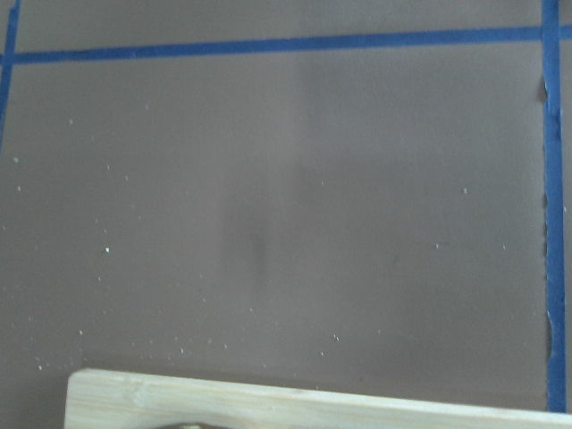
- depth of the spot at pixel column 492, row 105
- 26.6 cm
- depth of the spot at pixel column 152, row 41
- 31.6 cm
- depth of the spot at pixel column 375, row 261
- 26.9 cm
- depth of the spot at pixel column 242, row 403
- 25.9 cm
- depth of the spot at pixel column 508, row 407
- 24.6 cm
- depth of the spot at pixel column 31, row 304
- 31.1 cm
